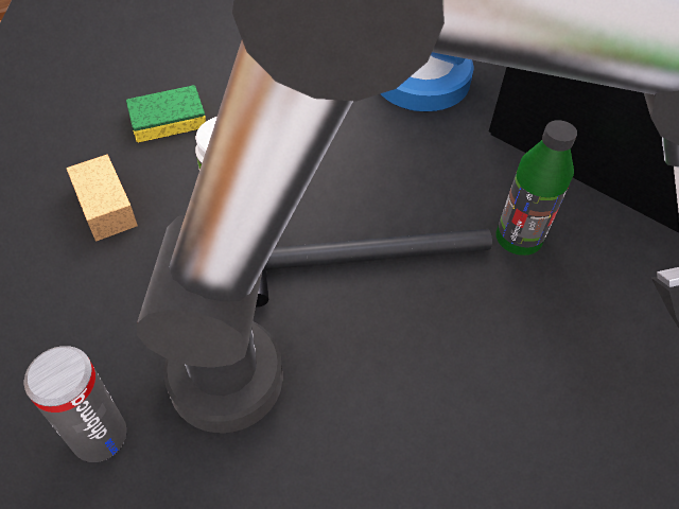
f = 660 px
which is deeper the spot at pixel [45, 393] or the bottle at [538, 190] The bottle at [538, 190].
Between the bottle at [538, 190] and the box at [102, 197], what's the distance? (in centimetres) 48.3 centimeters.
Is the box at [102, 197] more in the foreground than the can at [75, 403]? Nope.
State how much farther from the camera the spot at pixel [138, 94] is than the spot at pixel [536, 75]. (in centimetres) 13.6 centimeters.
Compute the norm of the vector from the spot at pixel [142, 137] to the can at [75, 403]. (in centimetres) 44.4 centimeters.
How far off is the spot at pixel [536, 75] from the spot at pixel [45, 393]? (in centimetres) 62.9 centimeters.
